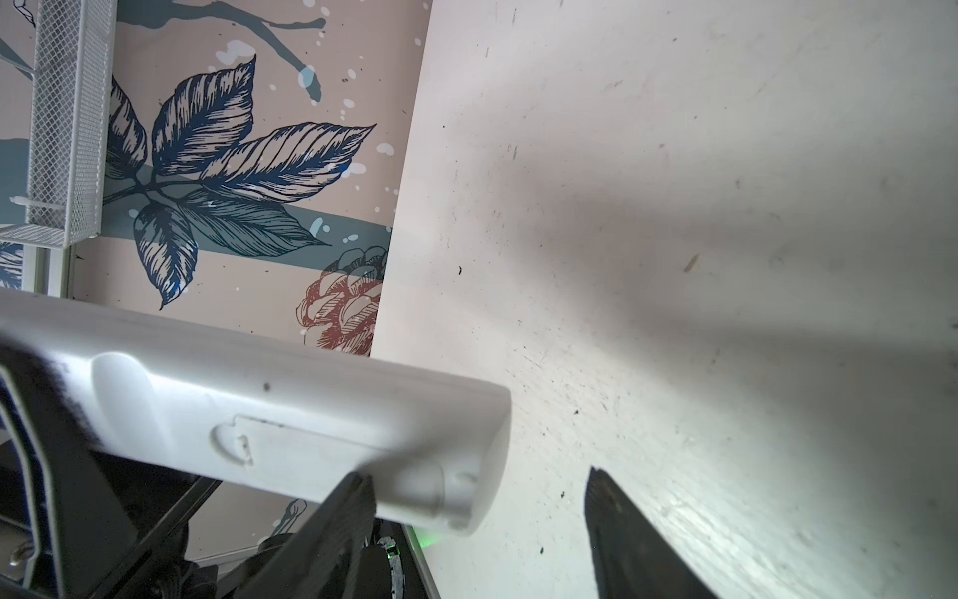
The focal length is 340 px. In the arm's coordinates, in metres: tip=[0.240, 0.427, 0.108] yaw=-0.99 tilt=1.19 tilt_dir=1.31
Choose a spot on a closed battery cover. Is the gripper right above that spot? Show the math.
Closed battery cover: at (332, 453)
Spot straight below the gripper: (473, 486)
Error right in the picture ≈ -0.014 m
Error up in the picture ≈ 0.009 m
Picture right, in the arm's axes = (cos(yaw), sin(yaw)) = (cos(-0.99), sin(-0.99)) = (0.549, -0.836)
Picture up, in the arm's axes = (-sin(yaw), cos(yaw)) = (0.836, 0.549)
Move = error right × picture right + error up × picture up = -0.014 × (0.549, -0.836) + 0.009 × (0.836, 0.549) = (0.000, 0.017) m
Goal = tip + move = (0.240, 0.427) + (0.000, 0.017) = (0.240, 0.444) m
Length of the move = √(0.000² + 0.017²) = 0.017 m
Lined up (within 0.02 m)? 0.017 < 0.02, so yes
